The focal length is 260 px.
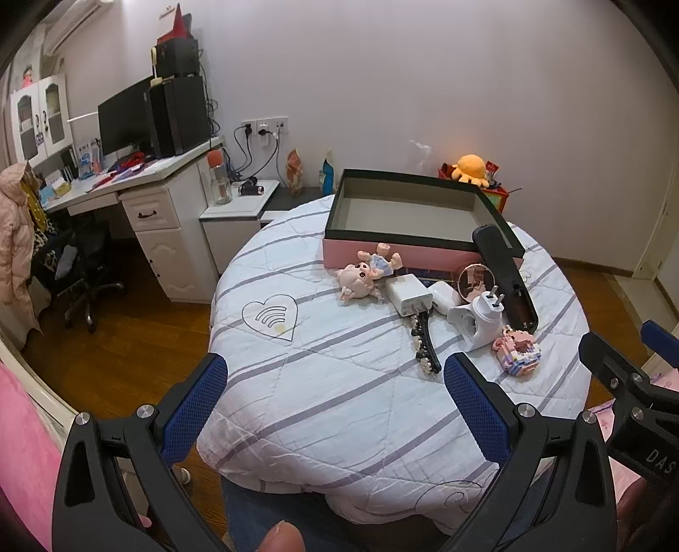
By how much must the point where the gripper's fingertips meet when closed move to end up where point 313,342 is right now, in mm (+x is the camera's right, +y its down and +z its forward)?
(-20, 29, 133)

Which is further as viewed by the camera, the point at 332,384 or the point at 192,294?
the point at 192,294

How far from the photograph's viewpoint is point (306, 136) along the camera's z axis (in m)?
1.165

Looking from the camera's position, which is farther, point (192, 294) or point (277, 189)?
point (277, 189)

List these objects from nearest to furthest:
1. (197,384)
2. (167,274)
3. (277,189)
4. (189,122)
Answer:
1. (197,384)
2. (189,122)
3. (167,274)
4. (277,189)

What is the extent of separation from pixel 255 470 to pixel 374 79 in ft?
4.492

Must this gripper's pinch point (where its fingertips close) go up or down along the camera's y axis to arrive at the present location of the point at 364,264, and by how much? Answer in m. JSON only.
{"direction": "up", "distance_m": 0.052}

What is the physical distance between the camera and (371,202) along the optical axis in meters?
0.496

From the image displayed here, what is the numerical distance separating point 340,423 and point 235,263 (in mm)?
270

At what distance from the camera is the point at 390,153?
1178mm

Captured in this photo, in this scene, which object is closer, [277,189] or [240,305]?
[240,305]

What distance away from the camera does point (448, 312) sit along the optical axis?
0.278m

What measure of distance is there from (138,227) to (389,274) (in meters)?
1.151

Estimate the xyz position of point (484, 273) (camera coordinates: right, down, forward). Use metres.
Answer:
(0.181, -0.007, 0.275)

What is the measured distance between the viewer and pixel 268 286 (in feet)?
1.061

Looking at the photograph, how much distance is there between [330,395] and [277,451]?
72 millimetres

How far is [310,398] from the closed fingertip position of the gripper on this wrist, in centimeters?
11.4

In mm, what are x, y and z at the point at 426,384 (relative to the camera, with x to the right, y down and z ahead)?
(89, 100, 224)

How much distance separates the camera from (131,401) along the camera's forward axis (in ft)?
2.738

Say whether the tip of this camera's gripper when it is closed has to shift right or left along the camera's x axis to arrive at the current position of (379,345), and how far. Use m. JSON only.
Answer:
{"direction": "right", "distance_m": 0.048}

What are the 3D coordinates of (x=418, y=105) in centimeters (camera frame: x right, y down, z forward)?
(40.3, -82.4, 99.8)

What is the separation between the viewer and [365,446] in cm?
18.3

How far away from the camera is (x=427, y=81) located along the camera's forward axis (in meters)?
0.908

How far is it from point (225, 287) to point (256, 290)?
5.0 centimetres

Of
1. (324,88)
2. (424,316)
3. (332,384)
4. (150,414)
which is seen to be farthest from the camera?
(324,88)

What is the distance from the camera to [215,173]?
1.025 m

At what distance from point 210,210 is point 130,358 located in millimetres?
870
